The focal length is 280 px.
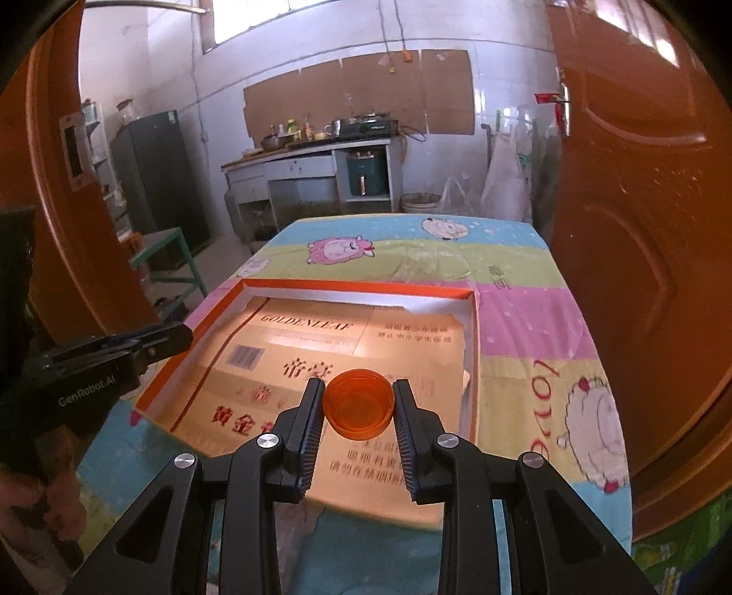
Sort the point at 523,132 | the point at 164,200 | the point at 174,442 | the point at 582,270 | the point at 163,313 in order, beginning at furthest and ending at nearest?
1. the point at 164,200
2. the point at 163,313
3. the point at 523,132
4. the point at 582,270
5. the point at 174,442

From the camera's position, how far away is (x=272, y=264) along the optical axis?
1.529 feet

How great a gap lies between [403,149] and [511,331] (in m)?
1.83

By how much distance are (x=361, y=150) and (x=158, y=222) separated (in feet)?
6.10

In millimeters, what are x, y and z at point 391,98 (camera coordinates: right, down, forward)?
(217, -1497, 1545)

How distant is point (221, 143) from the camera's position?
2.05 metres

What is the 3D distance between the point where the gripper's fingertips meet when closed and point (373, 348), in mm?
141

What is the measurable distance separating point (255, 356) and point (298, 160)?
5.244 feet

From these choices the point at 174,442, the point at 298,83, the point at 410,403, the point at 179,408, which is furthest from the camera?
the point at 298,83

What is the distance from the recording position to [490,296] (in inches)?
12.73

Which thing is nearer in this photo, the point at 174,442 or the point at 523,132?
the point at 174,442

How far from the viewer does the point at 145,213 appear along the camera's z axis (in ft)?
5.84

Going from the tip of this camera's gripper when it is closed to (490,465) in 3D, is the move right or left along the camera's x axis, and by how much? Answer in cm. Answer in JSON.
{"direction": "right", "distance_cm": 3.5}

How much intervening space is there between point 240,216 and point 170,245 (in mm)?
840

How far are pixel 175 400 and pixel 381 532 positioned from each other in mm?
243

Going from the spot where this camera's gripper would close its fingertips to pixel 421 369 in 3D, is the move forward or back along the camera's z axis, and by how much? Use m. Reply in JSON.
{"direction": "forward", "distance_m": 0.113}

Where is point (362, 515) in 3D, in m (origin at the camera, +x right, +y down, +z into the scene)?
(0.001, 0.135, 0.155)

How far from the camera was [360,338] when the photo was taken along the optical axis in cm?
28.6

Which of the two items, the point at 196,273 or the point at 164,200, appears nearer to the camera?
the point at 196,273

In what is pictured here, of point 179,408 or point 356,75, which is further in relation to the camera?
point 356,75

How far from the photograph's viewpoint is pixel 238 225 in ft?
7.08

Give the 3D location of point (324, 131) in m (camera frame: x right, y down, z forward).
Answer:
(-0.272, -1.353, 1.779)

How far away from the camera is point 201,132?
2.00 m

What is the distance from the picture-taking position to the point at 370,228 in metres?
0.53

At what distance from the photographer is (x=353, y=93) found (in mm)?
1579

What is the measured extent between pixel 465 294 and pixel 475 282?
0.08m

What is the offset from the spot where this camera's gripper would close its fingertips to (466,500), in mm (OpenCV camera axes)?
(22, 5, -80)
